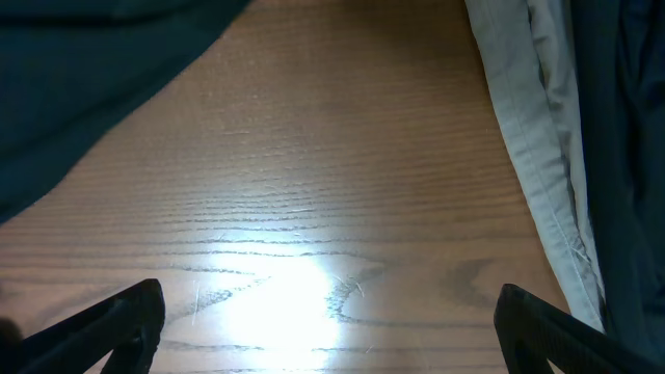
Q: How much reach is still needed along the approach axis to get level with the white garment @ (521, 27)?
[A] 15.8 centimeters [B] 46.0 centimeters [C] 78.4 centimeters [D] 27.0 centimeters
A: A
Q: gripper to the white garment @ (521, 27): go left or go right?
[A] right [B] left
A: A
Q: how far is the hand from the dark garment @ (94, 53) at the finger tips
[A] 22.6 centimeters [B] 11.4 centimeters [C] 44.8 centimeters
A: A
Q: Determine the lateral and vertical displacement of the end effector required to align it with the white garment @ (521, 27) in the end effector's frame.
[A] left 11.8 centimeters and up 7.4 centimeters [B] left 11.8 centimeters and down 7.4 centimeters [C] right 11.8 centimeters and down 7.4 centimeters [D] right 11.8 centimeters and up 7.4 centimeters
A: D
